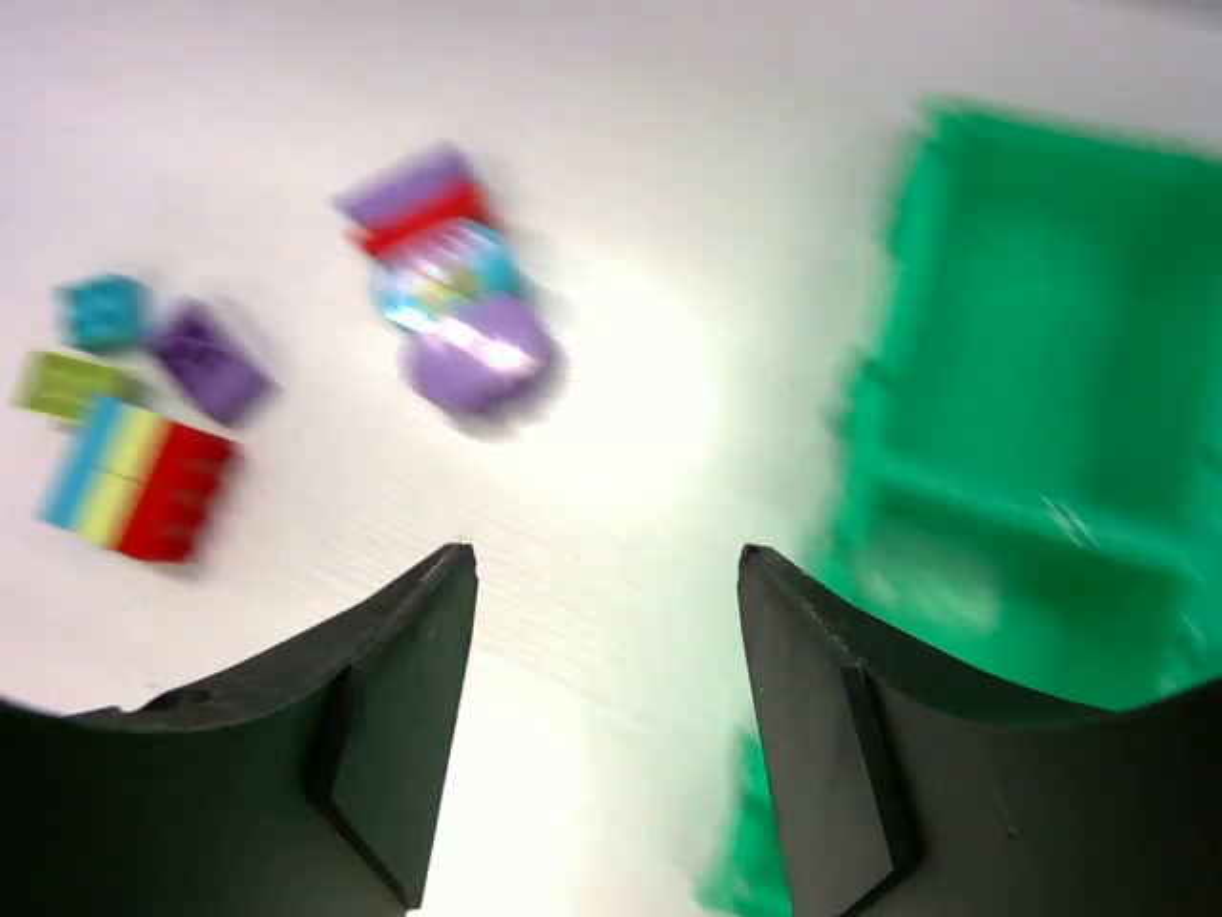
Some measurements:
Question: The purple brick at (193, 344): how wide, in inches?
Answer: About 1.2 in

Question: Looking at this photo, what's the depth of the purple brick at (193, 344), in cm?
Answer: About 35.3 cm

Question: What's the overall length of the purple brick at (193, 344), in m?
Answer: About 0.054 m

